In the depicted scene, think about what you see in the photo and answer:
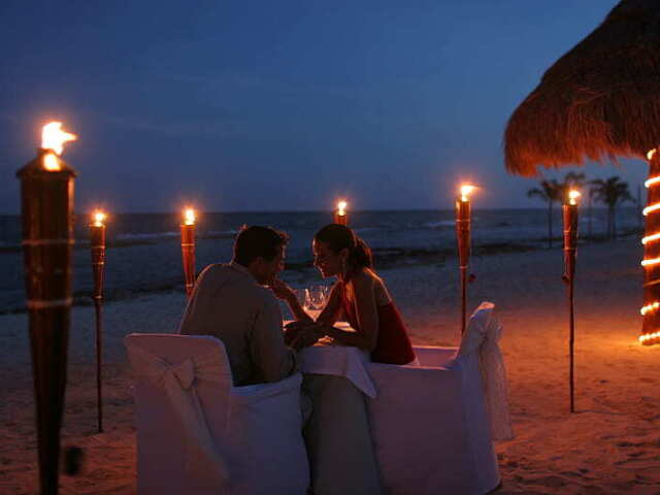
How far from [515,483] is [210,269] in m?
1.75

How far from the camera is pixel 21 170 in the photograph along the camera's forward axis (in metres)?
1.56

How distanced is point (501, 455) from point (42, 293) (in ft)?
9.09

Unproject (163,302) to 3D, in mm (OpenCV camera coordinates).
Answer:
(-3032, 1004, 12312)

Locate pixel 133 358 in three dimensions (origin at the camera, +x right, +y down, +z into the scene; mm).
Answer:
(-825, 466, 2842)

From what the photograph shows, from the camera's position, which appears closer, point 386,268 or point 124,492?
point 124,492

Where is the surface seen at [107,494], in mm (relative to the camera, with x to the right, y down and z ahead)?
(-1046, 1163, 3184)

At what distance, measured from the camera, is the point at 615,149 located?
655cm

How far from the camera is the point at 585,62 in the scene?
6469 millimetres

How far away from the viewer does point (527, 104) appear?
701 centimetres

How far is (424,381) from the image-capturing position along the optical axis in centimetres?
294

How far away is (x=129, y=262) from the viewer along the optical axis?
23766mm

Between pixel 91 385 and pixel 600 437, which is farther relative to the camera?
pixel 91 385

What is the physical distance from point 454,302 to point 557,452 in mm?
7653

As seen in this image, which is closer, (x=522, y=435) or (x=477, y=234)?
(x=522, y=435)

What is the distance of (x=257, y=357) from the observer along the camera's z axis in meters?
2.82

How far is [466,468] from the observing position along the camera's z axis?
9.61ft

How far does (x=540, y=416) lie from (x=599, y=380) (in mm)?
1160

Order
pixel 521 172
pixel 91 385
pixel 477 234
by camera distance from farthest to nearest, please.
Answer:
pixel 477 234, pixel 521 172, pixel 91 385

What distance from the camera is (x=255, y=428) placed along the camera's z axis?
8.85 feet

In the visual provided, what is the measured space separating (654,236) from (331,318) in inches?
164

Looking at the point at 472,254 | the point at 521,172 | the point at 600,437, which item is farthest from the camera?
the point at 472,254

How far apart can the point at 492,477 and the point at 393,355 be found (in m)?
0.71
